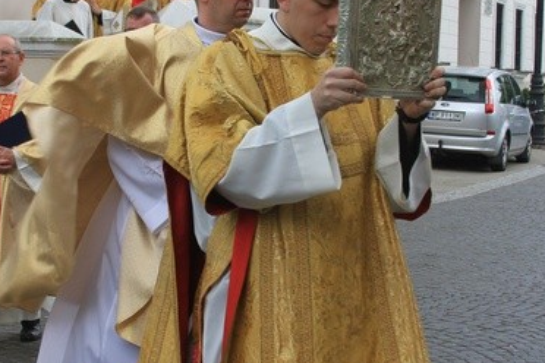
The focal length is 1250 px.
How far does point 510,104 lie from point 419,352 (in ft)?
61.7

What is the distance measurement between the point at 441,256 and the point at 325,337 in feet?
27.1

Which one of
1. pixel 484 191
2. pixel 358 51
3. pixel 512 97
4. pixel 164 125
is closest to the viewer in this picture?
pixel 358 51

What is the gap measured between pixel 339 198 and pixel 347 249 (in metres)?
0.13

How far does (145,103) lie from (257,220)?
1.33m

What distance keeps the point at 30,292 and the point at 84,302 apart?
0.24m

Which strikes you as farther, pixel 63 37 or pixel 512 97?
pixel 512 97

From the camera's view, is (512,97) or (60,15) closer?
(60,15)

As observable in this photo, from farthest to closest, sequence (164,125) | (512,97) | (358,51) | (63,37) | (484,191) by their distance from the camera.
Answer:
(512,97)
(484,191)
(63,37)
(164,125)
(358,51)

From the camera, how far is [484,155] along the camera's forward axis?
20.5 meters

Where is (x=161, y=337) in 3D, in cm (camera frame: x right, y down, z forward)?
(-30, 42, 342)

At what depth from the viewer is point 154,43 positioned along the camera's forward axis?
14.7 feet

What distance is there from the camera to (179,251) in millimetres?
3441

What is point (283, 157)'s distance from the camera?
297cm

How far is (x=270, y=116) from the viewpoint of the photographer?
3.03 meters

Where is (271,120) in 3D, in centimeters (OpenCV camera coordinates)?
(0, -15, 301)

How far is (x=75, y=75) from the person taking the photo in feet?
14.3

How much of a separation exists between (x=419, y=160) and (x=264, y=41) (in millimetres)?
523

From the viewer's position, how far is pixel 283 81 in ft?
10.9

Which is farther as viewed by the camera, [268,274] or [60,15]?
[60,15]

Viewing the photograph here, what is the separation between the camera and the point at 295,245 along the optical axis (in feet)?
10.4

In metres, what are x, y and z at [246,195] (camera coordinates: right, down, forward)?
(-0.06, 0.03, 3.04)

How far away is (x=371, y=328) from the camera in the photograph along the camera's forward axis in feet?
10.7
